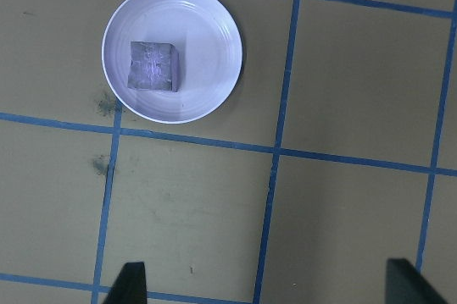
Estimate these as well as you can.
Question: Measured side to side, is the purple block larger than 4 inches? Write 1 for yes and 0 for no.
Answer: 0

